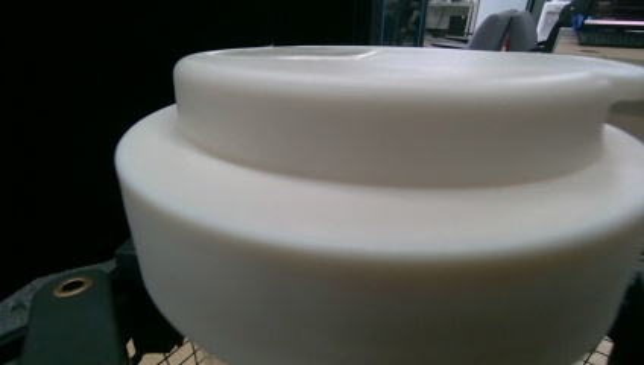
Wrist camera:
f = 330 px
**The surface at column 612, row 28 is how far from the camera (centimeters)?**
129.1

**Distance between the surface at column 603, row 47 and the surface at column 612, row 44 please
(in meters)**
0.030

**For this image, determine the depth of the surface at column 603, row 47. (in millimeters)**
1279

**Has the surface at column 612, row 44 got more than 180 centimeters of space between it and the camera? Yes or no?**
No

